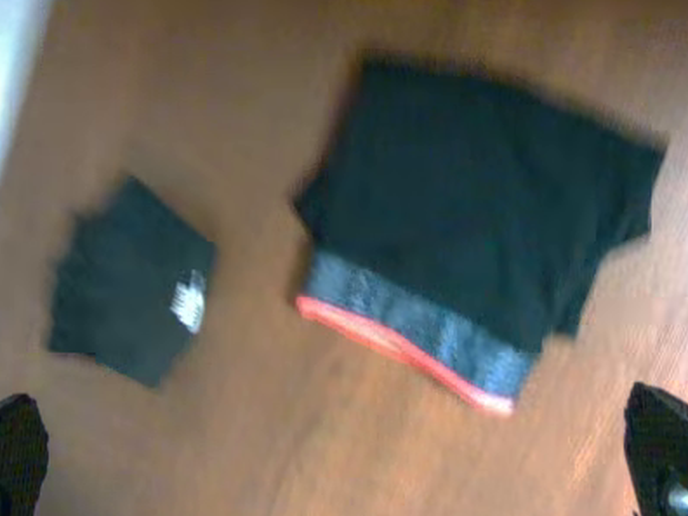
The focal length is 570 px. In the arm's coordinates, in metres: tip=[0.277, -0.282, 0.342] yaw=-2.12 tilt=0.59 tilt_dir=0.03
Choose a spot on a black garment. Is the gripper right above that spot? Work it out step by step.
Black garment: at (483, 193)
Going straight down, the gripper lands at: (471, 292)
Offset right in the picture: about 0.008 m
Offset up in the picture: about 0.069 m
Picture right, in the arm's axes = (cos(yaw), sin(yaw)) = (cos(-2.12), sin(-2.12)) = (-0.522, -0.853)
Picture up, in the arm's axes = (-sin(yaw), cos(yaw)) = (0.853, -0.522)
Move = offset right * picture right + offset up * picture up = 0.008 * (-0.522, -0.853) + 0.069 * (0.853, -0.522) = (0.055, -0.043) m
New position = tip + move = (0.277, -0.282) + (0.055, -0.043) = (0.332, -0.325) m
Distance to move = sqrt(0.055^2 + (-0.043)^2) = 0.070 m
Lined up (within 0.02 m)? 0.070 >= 0.02, so no
